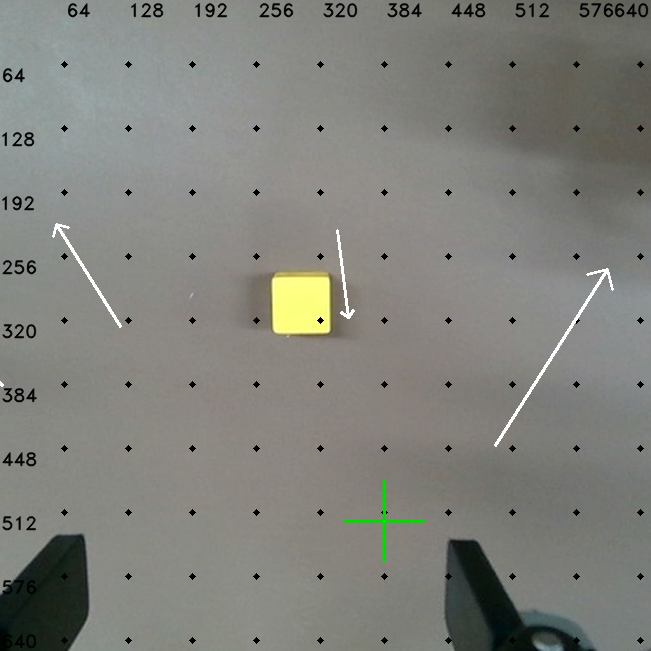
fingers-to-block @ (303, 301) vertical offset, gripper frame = up: 4 centimetres
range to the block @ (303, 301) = 52 centimetres
